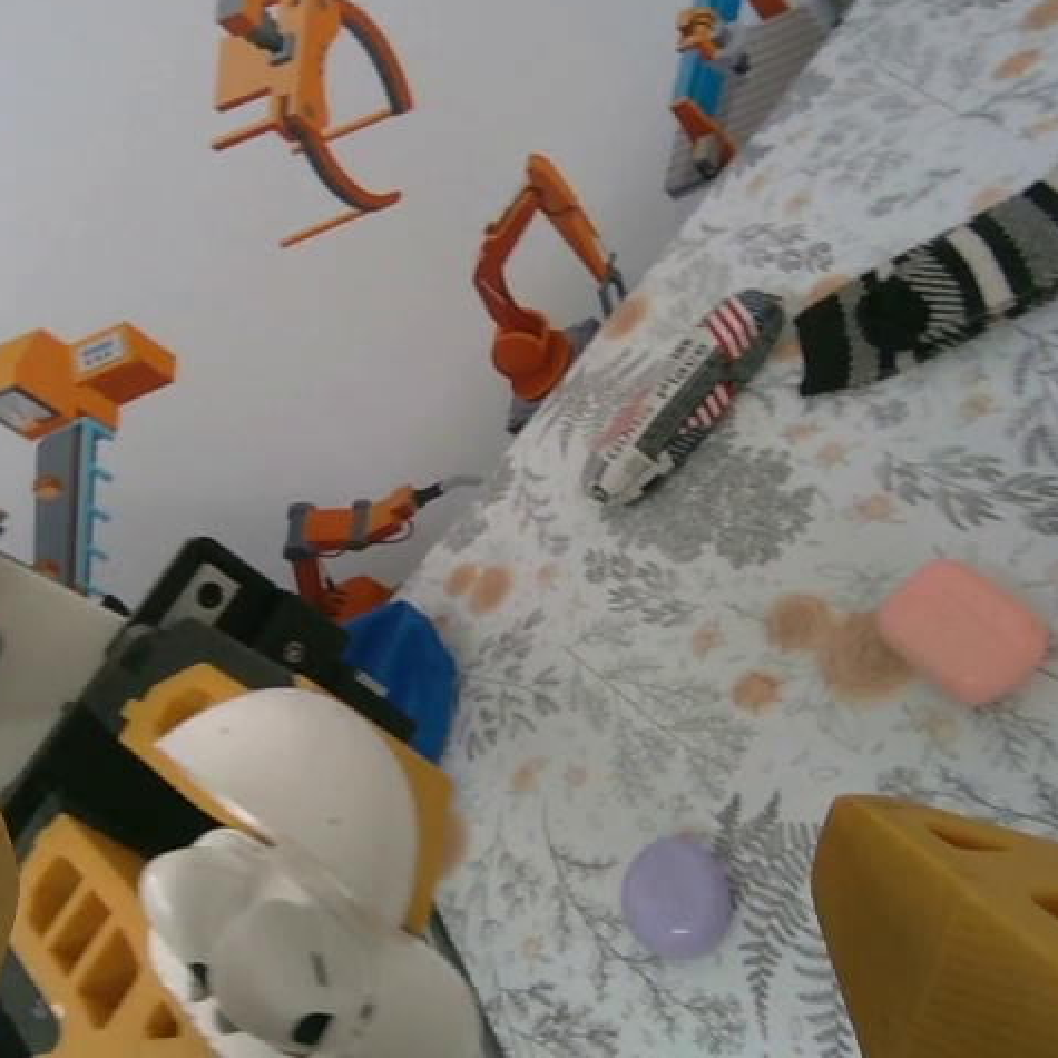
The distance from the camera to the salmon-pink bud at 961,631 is 34.0 cm.
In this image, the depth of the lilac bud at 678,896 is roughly 37.4 cm.
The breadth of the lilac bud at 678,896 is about 4.8 cm.
